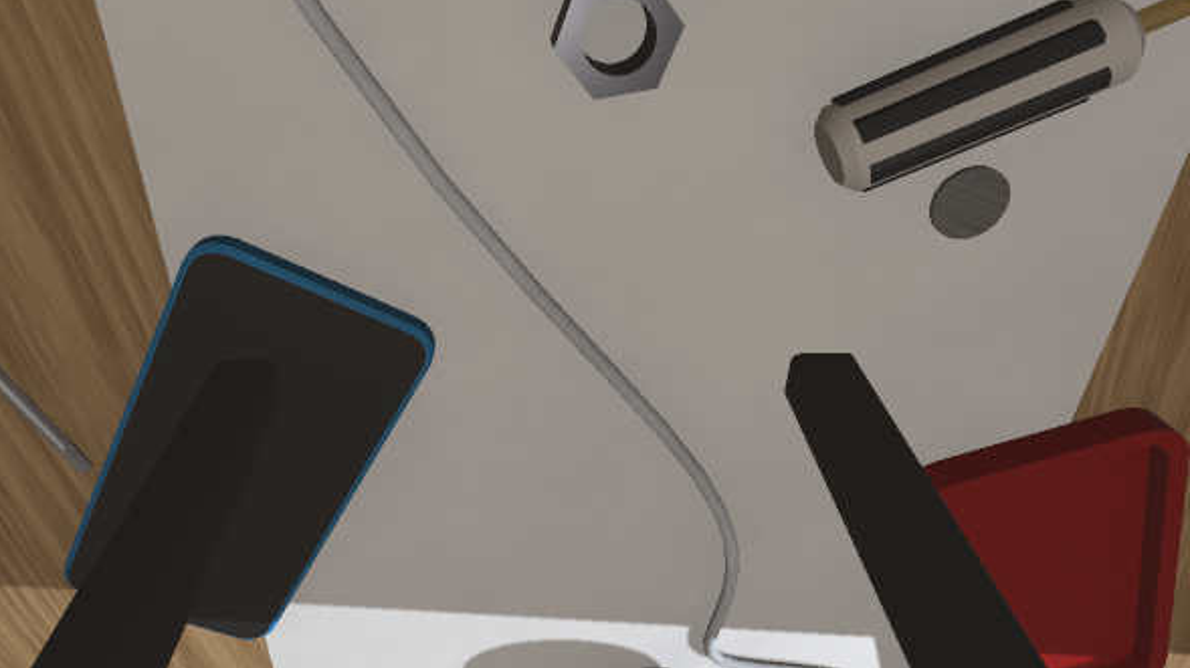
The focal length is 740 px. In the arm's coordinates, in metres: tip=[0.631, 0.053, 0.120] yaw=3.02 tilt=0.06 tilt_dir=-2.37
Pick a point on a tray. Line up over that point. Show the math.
Tray: pixel (1079, 541)
Going straight down, the gripper lands at: (525, 237)
Gap right in the image ≈ 0.199 m
Gap up in the image ≈ -0.126 m
Image right, in the arm's axes = (cos(yaw), sin(yaw)) = (cos(3.02), sin(3.02)) = (-0.993, 0.121)
Image up, in the arm's axes = (-sin(yaw), cos(yaw)) = (-0.121, -0.993)
Move = gap right · image right + gap up · image up = 0.199 · (-0.993, 0.121) + (-0.126) · (-0.121, -0.993) = (-0.182, 0.149) m
Goal = tip + move = (0.631, 0.053) + (-0.182, 0.149) = (0.449, 0.202) m
Length of the move = √((-0.182)² + 0.149²) = 0.235 m
Lined up before the move (within 0.02 m)? 0.235 ≥ 0.02, so no
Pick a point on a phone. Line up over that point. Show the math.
Phone: pixel (312, 442)
Going straight down, the gripper lands at: (525, 237)
Gap right in the image ≈ -0.065 m
Gap up in the image ≈ -0.062 m
Image right, in the arm's axes = (cos(yaw), sin(yaw)) = (cos(3.02), sin(3.02)) = (-0.993, 0.121)
Image up, in the arm's axes = (-sin(yaw), cos(yaw)) = (-0.121, -0.993)
Move = gap right · image right + gap up · image up = -0.065 · (-0.993, 0.121) + (-0.062) · (-0.121, -0.993) = (0.072, 0.054) m
Goal = tip + move = (0.631, 0.053) + (0.072, 0.054) = (0.703, 0.107) m
Length of the move = √(0.072² + 0.054²) = 0.090 m
Lined up before the move (within 0.02 m)? 0.090 ≥ 0.02, so no
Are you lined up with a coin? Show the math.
Coin: pixel (968, 202)
Going straight down, the gripper lands at: (525, 237)
Gap right in the image ≈ 0.121 m
Gap up in the image ≈ 0.008 m
Image right, in the arm's axes = (cos(yaw), sin(yaw)) = (cos(3.02), sin(3.02)) = (-0.993, 0.121)
Image up, in the arm's axes = (-sin(yaw), cos(yaw)) = (-0.121, -0.993)
Move = gap right · image right + gap up · image up = 0.121 · (-0.993, 0.121) + 0.008 · (-0.121, -0.993) = (-0.121, 0.007) m
Goal = tip + move = (0.631, 0.053) + (-0.121, 0.007) = (0.510, 0.060) m
Length of the move = √((-0.121)² + 0.007²) = 0.121 m
Lined up (within 0.02 m)? 0.121 ≥ 0.02, so no
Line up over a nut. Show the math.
Nut: pixel (653, 41)
Going straight down, the gripper lands at: (525, 237)
Gap right in the image ≈ 0.030 m
Gap up in the image ≈ 0.053 m
Image right, in the arm's axes = (cos(yaw), sin(yaw)) = (cos(3.02), sin(3.02)) = (-0.993, 0.121)
Image up, in the arm's axes = (-sin(yaw), cos(yaw)) = (-0.121, -0.993)
Move = gap right · image right + gap up · image up = 0.030 · (-0.993, 0.121) + 0.053 · (-0.121, -0.993) = (-0.036, -0.049) m
Goal = tip + move = (0.631, 0.053) + (-0.036, -0.049) = (0.595, 0.004) m
Length of the move = √((-0.036)² + (-0.049)²) = 0.061 m
Lined up before the move (within 0.02 m)? 0.061 ≥ 0.02, so no
